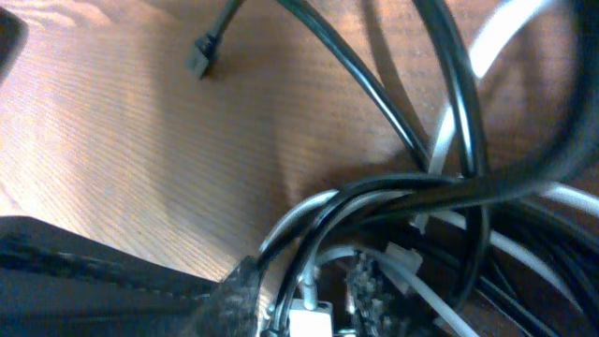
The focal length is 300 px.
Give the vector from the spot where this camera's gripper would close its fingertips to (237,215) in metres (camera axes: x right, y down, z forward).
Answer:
(-0.026, -0.014, 0.037)

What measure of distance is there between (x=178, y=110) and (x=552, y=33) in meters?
0.145

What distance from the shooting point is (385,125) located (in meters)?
0.092

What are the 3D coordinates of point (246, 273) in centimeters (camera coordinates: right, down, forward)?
(-1.5, 3.1, 8.8)

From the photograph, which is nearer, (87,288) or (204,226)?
(87,288)

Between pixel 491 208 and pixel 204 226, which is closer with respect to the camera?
pixel 491 208

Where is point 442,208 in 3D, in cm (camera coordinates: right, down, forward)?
(3.4, 1.0, 7.1)

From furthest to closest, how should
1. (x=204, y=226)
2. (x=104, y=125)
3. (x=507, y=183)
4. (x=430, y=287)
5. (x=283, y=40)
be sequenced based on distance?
(x=104, y=125), (x=204, y=226), (x=283, y=40), (x=430, y=287), (x=507, y=183)

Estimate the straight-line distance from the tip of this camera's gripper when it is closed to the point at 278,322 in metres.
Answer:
0.015

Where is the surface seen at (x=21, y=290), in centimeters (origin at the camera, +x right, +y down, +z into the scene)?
(-6.0, 2.7, 6.6)

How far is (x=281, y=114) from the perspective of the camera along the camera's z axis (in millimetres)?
115

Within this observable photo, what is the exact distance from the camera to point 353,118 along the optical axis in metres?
0.098

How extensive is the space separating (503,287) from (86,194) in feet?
0.847

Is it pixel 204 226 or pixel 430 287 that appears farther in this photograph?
pixel 204 226

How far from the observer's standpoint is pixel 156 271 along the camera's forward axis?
0.300ft

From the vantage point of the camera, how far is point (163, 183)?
16.5 cm

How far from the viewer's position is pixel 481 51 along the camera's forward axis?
77 millimetres

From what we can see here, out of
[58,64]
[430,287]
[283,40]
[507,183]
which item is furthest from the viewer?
[58,64]

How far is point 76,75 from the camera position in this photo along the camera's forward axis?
22.4cm

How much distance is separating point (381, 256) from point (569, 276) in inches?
1.65

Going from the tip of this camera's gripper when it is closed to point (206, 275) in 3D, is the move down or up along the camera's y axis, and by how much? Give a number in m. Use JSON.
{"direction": "down", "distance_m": 0.018}

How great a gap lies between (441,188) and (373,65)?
43mm

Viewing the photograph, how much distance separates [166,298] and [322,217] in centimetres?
4.9

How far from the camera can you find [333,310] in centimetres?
10.5

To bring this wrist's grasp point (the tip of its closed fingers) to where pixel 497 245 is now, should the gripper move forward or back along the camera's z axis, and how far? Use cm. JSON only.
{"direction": "back", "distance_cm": 1.8}

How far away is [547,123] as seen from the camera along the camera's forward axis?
0.070 meters

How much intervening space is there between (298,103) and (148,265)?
0.073 m
